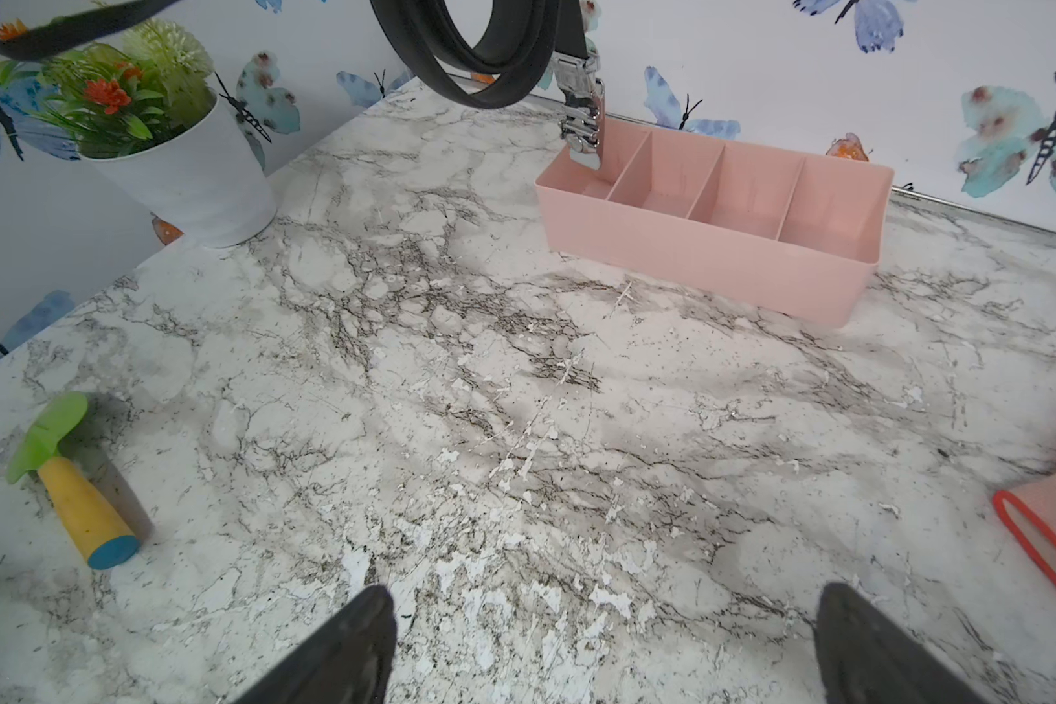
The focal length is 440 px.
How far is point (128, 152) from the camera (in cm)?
39.4
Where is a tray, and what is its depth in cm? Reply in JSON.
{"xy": [735, 207], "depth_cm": 43.3}
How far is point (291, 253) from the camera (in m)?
0.480
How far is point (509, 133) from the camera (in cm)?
57.4
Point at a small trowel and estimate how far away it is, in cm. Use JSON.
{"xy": [100, 533], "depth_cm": 30.0}
